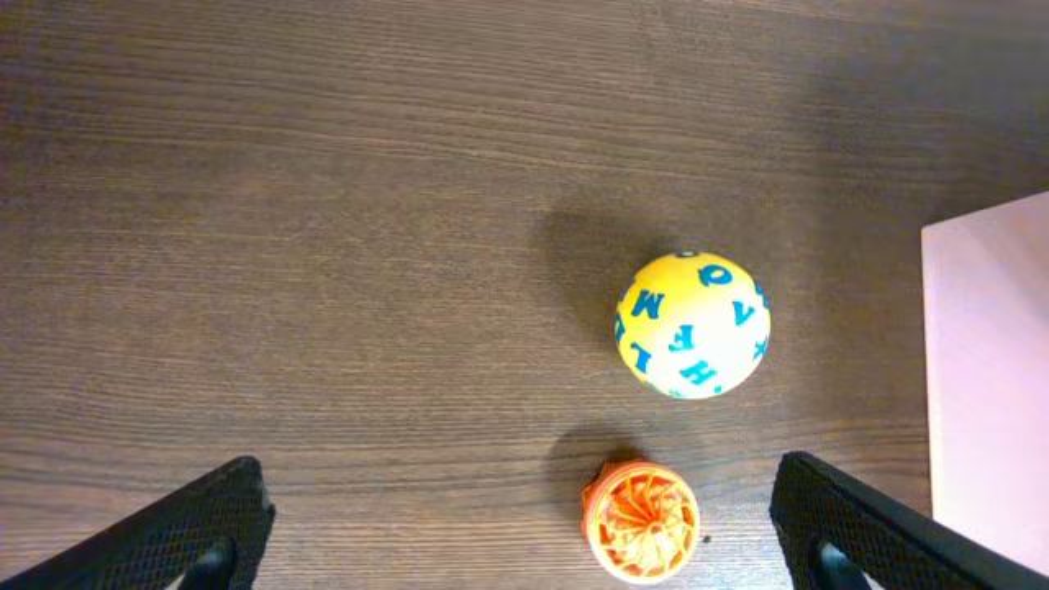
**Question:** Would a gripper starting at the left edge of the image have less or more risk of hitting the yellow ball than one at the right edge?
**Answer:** less

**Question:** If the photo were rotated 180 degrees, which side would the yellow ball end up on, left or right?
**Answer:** left

